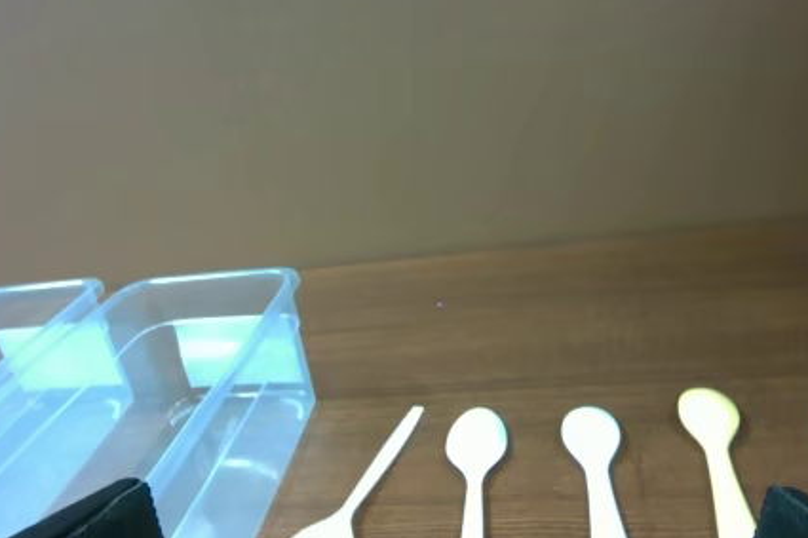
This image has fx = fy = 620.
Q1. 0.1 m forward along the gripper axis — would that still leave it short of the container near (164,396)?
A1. yep

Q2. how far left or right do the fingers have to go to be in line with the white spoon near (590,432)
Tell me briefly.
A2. 0.079 m right, roughly.

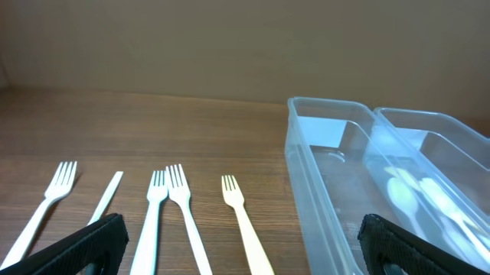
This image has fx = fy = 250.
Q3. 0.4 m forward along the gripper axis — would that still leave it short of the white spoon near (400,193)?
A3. nope

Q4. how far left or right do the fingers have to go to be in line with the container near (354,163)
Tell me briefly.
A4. 0.190 m right, roughly.

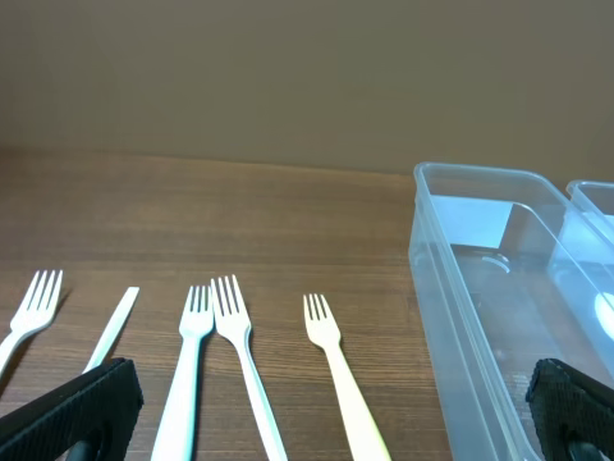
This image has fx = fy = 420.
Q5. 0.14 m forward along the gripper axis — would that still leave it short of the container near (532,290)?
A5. yep

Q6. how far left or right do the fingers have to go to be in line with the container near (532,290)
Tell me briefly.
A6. 0.193 m right, roughly.

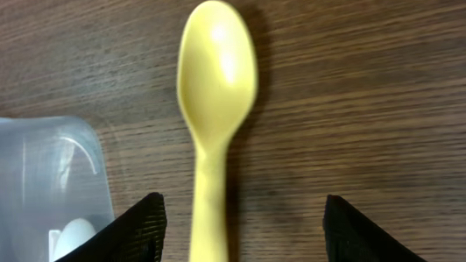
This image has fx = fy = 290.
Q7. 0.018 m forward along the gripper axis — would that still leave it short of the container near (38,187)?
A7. yep

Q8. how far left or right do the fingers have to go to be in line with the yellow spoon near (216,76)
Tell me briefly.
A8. 0.011 m left, roughly.

